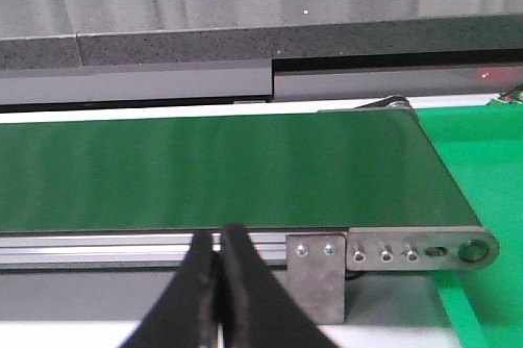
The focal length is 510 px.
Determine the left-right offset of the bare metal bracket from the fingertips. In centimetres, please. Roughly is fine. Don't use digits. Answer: five centimetres to the right
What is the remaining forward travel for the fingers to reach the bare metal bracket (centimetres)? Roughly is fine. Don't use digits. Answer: fifteen centimetres
